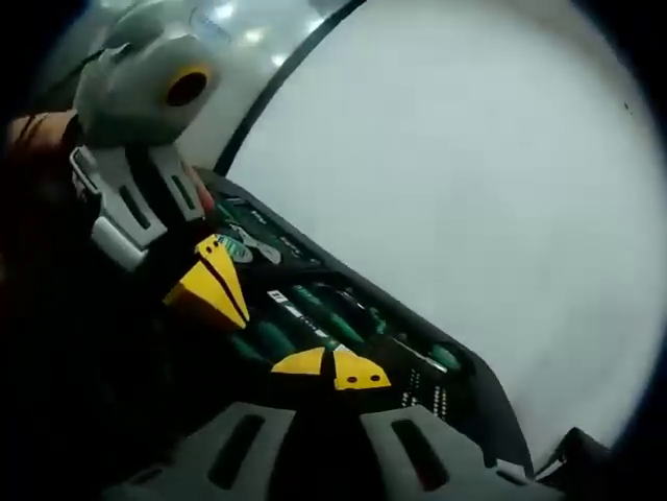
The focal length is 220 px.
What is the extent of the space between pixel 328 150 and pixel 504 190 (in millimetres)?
559

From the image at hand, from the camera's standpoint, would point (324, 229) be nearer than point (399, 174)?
No

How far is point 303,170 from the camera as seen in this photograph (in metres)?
0.71

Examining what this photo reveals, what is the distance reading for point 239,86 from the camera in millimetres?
690

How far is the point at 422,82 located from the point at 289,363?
33.09 inches

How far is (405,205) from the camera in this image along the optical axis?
57.4cm

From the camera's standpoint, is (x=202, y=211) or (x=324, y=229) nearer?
(x=202, y=211)

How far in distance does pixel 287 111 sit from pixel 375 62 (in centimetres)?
41.6

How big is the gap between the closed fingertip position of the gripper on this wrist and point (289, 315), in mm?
71

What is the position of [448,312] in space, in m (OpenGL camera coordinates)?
(0.313, -0.169, -0.512)

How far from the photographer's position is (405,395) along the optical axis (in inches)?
5.87

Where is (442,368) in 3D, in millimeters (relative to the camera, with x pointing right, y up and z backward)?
(138, -149, -220)

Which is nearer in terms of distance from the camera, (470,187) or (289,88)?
(470,187)

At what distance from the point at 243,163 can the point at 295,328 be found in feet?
2.85

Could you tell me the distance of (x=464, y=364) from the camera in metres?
0.25

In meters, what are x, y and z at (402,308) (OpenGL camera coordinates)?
(0.150, -0.125, -0.436)

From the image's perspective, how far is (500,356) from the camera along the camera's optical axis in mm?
429

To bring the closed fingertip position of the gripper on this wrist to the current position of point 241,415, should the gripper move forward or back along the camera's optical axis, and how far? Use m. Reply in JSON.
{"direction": "back", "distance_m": 0.079}

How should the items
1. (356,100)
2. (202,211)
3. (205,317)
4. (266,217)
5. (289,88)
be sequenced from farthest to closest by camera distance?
1. (289,88)
2. (356,100)
3. (266,217)
4. (202,211)
5. (205,317)

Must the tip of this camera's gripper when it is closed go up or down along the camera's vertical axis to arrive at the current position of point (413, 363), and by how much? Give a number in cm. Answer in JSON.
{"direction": "down", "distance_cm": 7.1}

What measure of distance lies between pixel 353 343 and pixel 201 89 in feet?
0.74

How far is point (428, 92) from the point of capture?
541 mm

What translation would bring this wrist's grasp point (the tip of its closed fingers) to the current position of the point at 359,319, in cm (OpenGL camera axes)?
(2.1, -2.8, -12.3)

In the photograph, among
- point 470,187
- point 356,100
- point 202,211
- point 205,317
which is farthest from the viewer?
point 356,100

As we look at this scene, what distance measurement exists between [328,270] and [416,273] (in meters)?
0.31

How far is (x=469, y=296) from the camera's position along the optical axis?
490 millimetres

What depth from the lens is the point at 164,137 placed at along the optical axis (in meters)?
0.09
